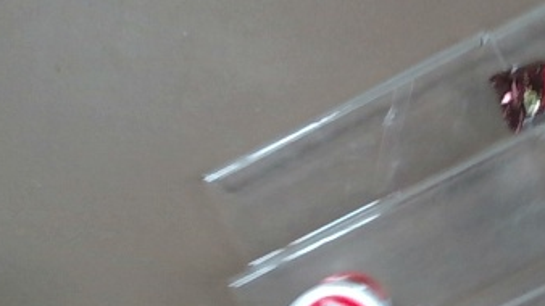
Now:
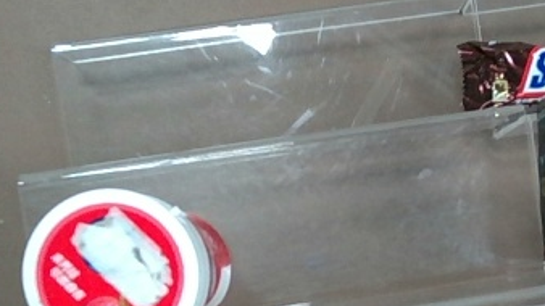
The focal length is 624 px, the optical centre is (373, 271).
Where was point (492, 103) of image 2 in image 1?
[528, 116]
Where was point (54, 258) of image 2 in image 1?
out of view
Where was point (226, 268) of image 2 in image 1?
[385, 303]
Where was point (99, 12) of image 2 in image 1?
[221, 138]
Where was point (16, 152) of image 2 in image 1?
[199, 256]
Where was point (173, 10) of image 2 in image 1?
[272, 119]
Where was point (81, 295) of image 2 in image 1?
out of view
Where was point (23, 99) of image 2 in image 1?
[191, 217]
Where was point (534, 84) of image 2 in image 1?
out of view
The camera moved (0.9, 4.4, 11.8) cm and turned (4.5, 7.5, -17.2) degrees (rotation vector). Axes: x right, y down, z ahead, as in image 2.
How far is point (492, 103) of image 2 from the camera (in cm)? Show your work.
In image 1: (528, 116)
Lens distortion: small
With the camera's turn undone = (528, 116) rotated by (-4.5, -7.5, 17.2) degrees = (473, 208)
Disparity in y = 208 - 103 = 105 px
Pixels from centre = 208 - 271 = -63 px
Depth = (focal length * move down - pixels from centre * move ahead) / disparity = (624 * 4.4 - (-63) * 11.8) / 105 = (2745.6 - (-743.4)) / 105 = 3489 / 105 = 33.2 cm
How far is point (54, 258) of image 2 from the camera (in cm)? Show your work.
In image 1: out of view, so can't triangulate
Depth ~ 19.1 cm
